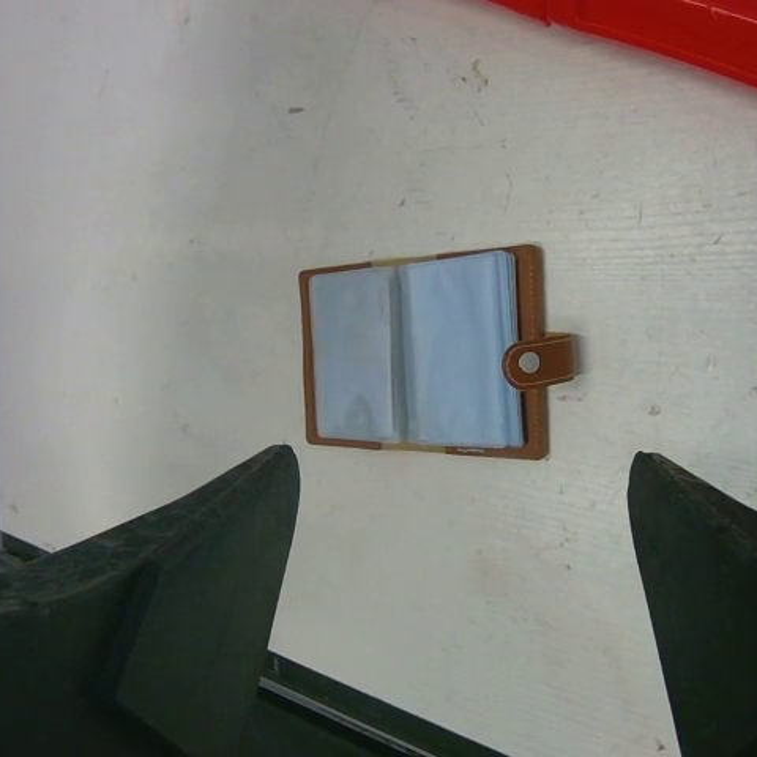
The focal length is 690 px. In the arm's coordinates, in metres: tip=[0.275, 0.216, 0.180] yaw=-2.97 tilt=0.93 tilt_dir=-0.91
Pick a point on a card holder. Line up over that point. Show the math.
Card holder: pixel (536, 363)
Spot straight below the gripper: (682, 391)
Offset right in the picture: about -0.056 m
Offset up in the picture: about 0.012 m
Picture right, in the arm's axes = (cos(yaw), sin(yaw)) = (cos(-2.97), sin(-2.97)) = (-0.985, -0.171)
Picture up, in the arm's axes = (-sin(yaw), cos(yaw)) = (0.171, -0.985)
Move = offset right * picture right + offset up * picture up = -0.056 * (-0.985, -0.171) + 0.012 * (0.171, -0.985) = (0.057, -0.002) m
New position = tip + move = (0.275, 0.216) + (0.057, -0.002) = (0.332, 0.214) m
Length of the move = sqrt(0.057^2 + (-0.002)^2) = 0.057 m
Already lined up (within 0.02 m)? 0.057 >= 0.02, so no
